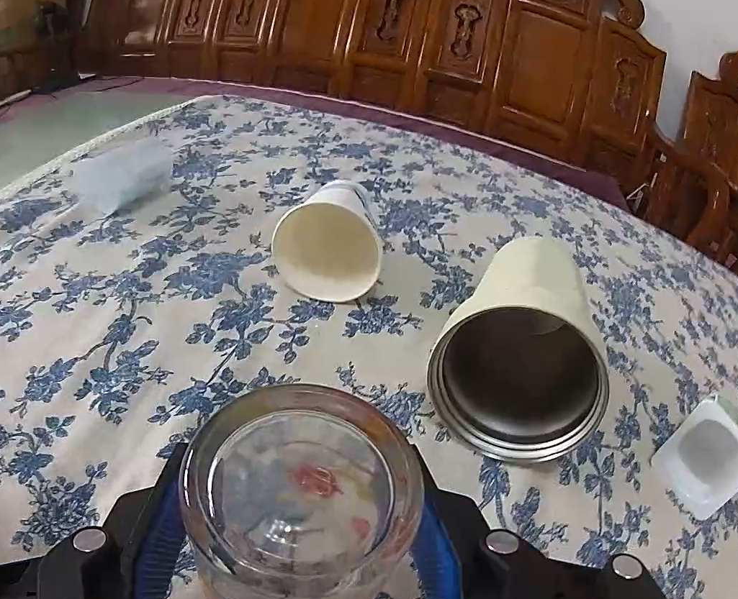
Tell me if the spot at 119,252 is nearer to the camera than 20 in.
Yes.
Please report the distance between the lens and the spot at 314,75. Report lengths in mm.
1261 mm.
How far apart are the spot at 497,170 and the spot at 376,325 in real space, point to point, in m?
0.405 m.
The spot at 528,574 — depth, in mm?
62 mm.
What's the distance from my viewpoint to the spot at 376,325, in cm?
28.9 cm.
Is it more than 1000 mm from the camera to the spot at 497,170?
No.
